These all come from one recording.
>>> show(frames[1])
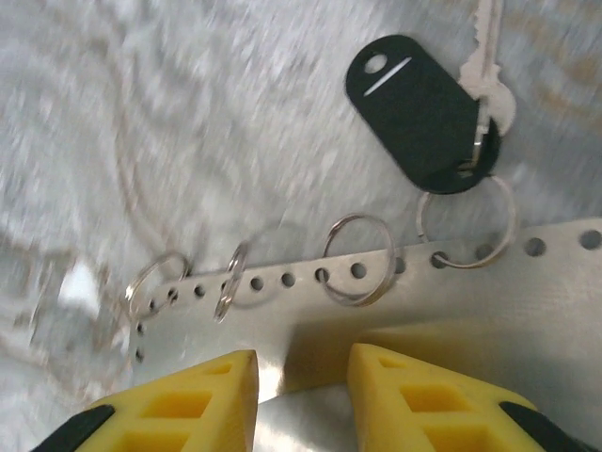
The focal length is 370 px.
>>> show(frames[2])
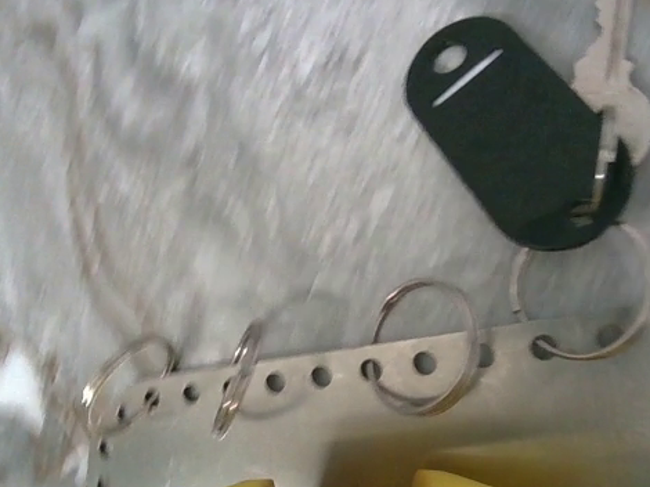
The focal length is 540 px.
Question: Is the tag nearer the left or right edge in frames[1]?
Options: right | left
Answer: right

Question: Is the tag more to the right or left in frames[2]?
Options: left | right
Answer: right

